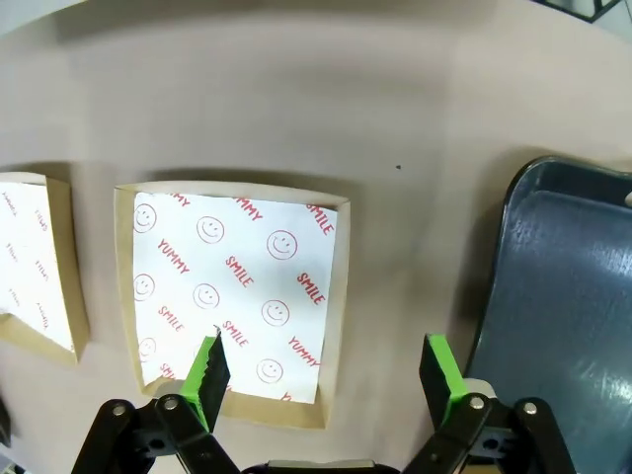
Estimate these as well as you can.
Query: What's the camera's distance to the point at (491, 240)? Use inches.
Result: It's about 7.7 inches away.
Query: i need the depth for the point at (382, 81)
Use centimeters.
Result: 18.0 centimeters, roughly.
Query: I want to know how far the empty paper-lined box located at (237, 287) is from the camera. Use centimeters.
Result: 21.7 centimeters, roughly.
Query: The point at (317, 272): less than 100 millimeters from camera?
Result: no
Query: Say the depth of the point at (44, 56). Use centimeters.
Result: Around 19.1 centimeters.
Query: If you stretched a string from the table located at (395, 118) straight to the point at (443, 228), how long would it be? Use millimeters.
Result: 68 millimeters or so.
